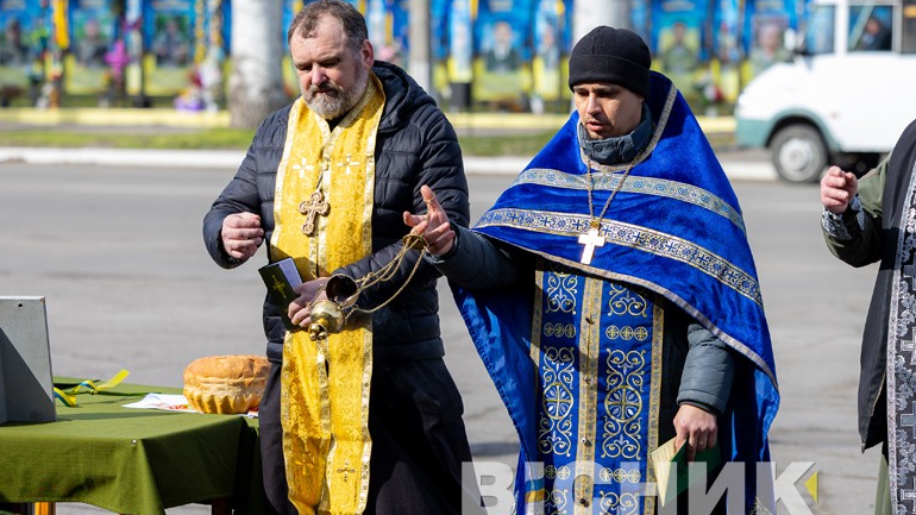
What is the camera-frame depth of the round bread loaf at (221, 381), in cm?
516.0
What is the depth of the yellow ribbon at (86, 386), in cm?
553.5
